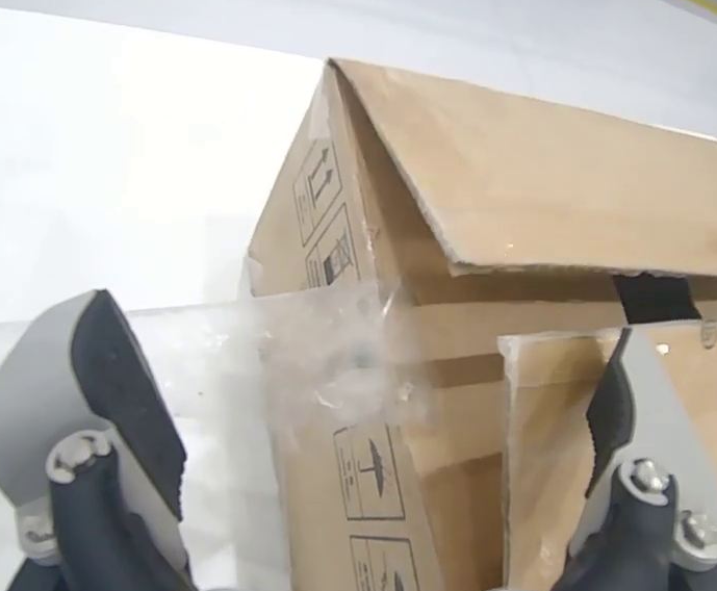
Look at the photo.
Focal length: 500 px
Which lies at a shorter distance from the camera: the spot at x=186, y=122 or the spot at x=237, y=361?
The spot at x=237, y=361
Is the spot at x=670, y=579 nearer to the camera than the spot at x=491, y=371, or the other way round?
The spot at x=670, y=579
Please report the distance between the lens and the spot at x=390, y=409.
About 14.9 cm
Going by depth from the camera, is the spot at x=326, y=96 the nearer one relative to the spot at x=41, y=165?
Yes
